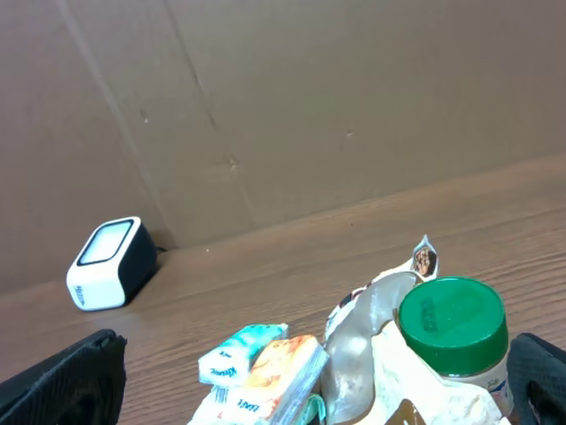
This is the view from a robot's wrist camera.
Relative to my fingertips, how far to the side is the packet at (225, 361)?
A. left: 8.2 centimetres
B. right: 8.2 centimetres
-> A
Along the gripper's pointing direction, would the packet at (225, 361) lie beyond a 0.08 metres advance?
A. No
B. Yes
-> B
